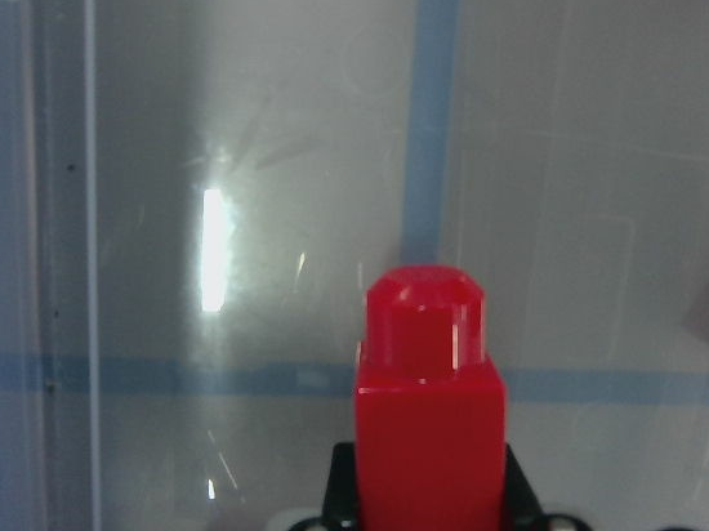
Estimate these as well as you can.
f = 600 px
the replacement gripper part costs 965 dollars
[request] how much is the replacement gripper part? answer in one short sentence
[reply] it costs 965 dollars.
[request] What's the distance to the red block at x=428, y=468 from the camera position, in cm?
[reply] ~13.2 cm.
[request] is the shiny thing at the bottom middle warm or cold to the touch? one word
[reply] unknown
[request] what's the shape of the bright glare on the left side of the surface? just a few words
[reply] a narrow upright rectangle
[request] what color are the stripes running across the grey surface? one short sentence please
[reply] the stripes are blue.
